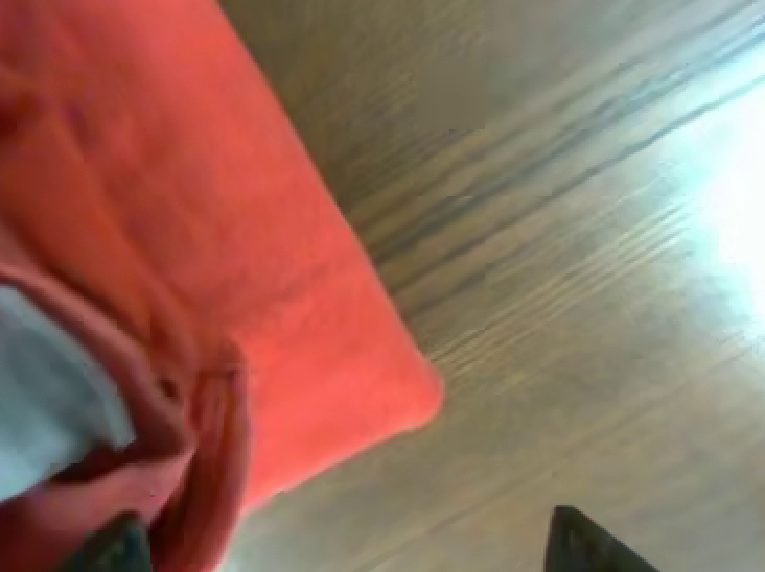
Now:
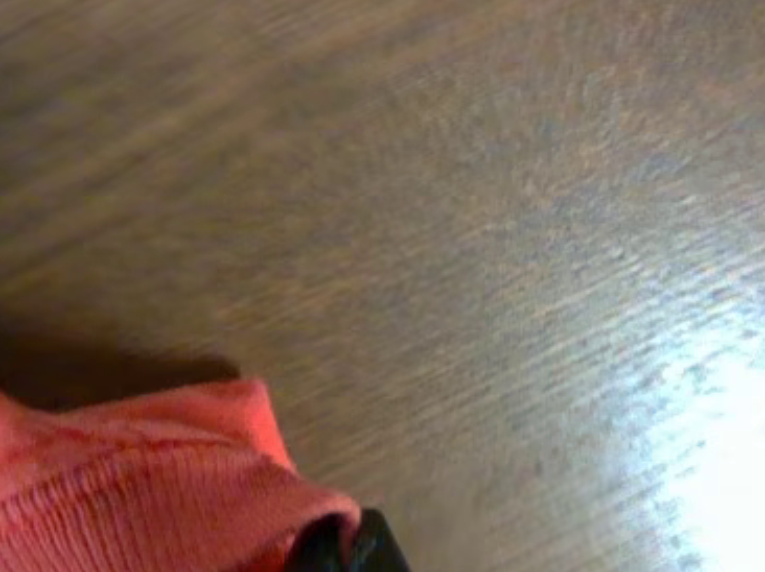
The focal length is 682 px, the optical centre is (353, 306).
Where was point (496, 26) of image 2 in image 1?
out of view
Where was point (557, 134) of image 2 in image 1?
out of view
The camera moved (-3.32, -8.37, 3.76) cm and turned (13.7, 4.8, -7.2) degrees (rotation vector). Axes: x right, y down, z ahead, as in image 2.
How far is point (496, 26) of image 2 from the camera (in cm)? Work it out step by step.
Same point in image 1: out of view, so can't triangulate
Depth ≈ 12.7 cm
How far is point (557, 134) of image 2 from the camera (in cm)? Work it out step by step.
Same point in image 1: out of view, so can't triangulate
Depth ≈ 13.0 cm
